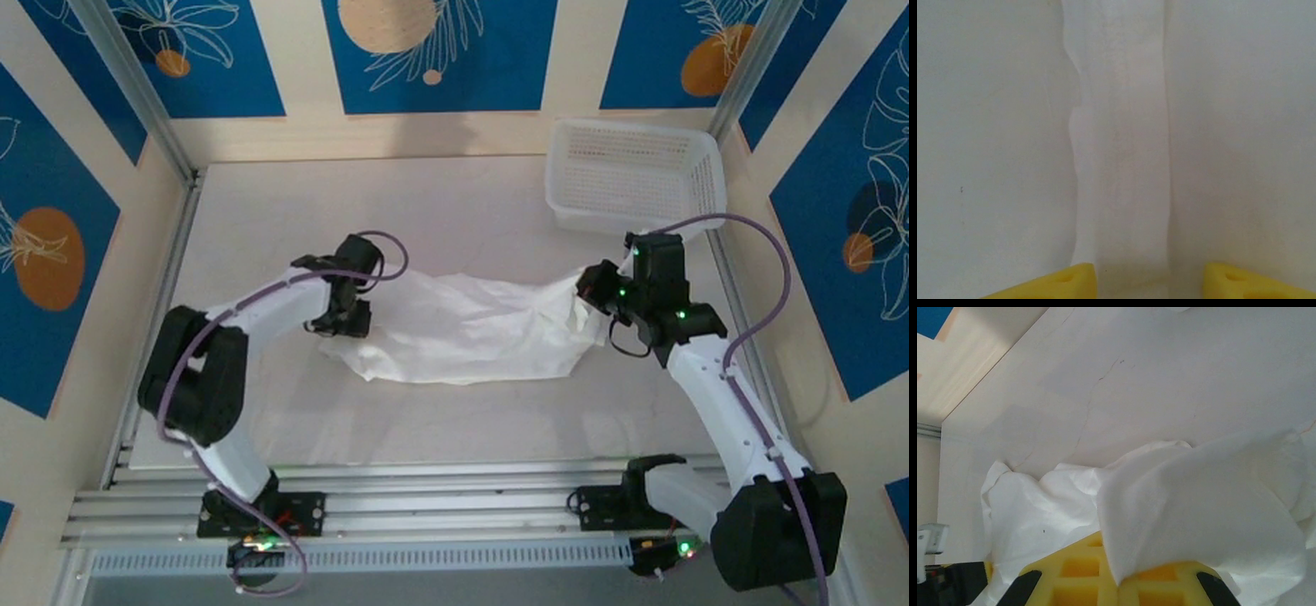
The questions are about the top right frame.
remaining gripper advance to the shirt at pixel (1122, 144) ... 1.7 in.
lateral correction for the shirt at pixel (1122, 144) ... Left by 0.4 in.
